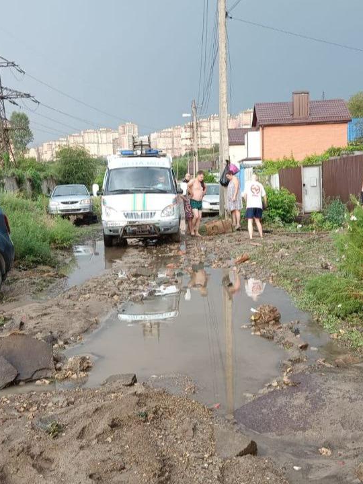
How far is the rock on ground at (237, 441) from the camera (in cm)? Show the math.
Opposite edges: (214, 442), (256, 442)
Actual size ≈ 26.9 cm
Size in the image = 256 − 214 = 42 px
Focal length ≈ 490 px
Depth = focal length × actual size ÷ size in the image = 490 × 26.9 ÷ 42 = 313.8 cm
